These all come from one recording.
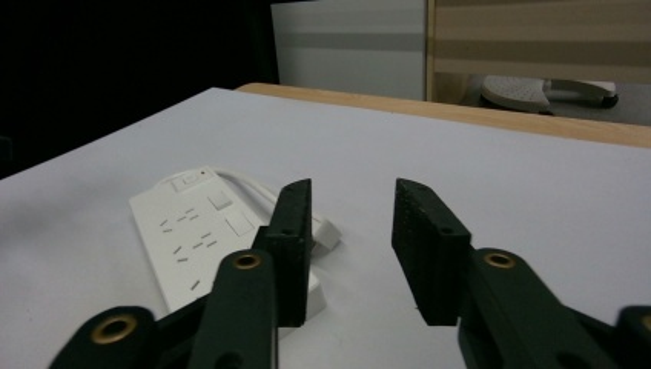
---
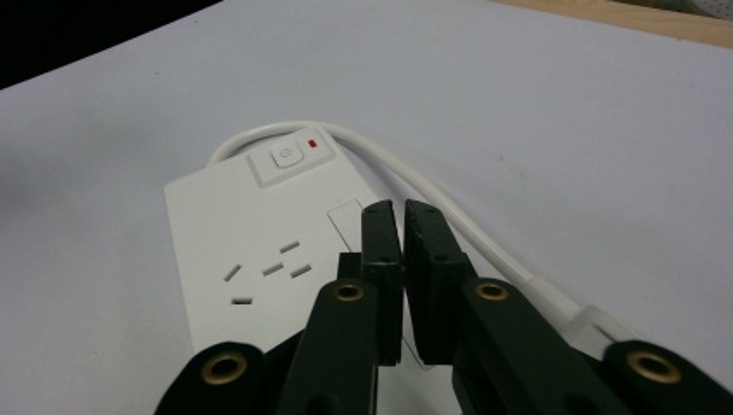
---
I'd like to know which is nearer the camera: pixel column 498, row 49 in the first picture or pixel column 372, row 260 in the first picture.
Pixel column 372, row 260 in the first picture is nearer.
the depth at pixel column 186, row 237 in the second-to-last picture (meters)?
Its depth is about 0.263 m.
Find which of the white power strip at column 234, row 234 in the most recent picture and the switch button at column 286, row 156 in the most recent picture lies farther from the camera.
Looks like the switch button.
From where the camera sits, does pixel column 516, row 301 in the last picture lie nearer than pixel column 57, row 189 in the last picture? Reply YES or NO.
YES
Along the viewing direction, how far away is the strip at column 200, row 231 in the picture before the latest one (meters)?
0.267 m from the camera.
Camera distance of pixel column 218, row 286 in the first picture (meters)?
Estimated at 0.062 m.
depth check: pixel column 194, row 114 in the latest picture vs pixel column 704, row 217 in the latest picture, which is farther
Pixel column 194, row 114 in the latest picture, by depth.
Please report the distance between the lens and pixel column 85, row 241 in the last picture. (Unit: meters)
It's 0.195 m away.
